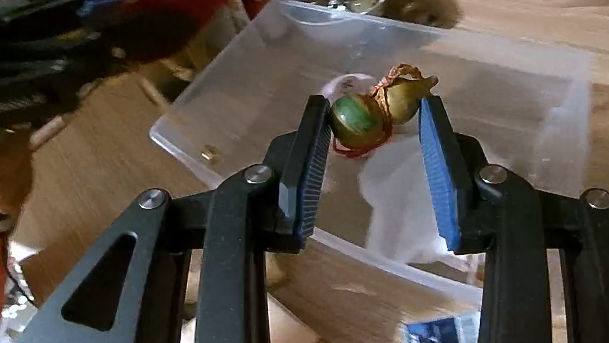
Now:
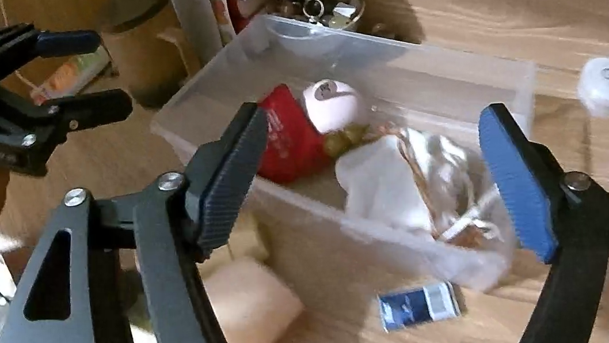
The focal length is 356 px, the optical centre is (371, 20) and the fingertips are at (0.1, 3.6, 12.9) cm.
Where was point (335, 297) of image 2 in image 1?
[357, 324]
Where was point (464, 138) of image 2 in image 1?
[510, 137]
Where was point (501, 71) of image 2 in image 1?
[547, 57]
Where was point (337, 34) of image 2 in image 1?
[359, 20]
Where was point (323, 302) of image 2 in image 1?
[344, 330]
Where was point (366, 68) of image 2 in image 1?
[395, 55]
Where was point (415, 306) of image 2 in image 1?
[444, 337]
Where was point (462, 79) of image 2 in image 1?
[506, 65]
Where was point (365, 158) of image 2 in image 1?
[395, 166]
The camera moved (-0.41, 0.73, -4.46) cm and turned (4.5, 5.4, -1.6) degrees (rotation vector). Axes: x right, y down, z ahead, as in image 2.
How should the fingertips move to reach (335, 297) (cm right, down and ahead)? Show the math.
Same point in image 1: (357, 324)
Lens distortion: too large to triangulate
Estimated depth ≈ 18.3 cm
Right of the camera ≈ -2.4 cm
Down from the camera ≈ 18.4 cm
Offset = (right, down, depth) − fingertips = (-2.4, 18.4, 18.3) − (0.1, 3.6, 12.9) = (-2.5, 14.8, 5.4) cm
Would the fingertips close on that exact spot? no
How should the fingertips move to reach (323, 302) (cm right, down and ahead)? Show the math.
Same point in image 1: (344, 330)
Lens distortion: too large to triangulate
Estimated depth ≈ 17.9 cm
Right of the camera ≈ -3.2 cm
Down from the camera ≈ 18.7 cm
Offset = (right, down, depth) − fingertips = (-3.2, 18.7, 17.9) − (0.1, 3.6, 12.9) = (-3.3, 15.1, 5.0) cm
Would the fingertips close on that exact spot? no
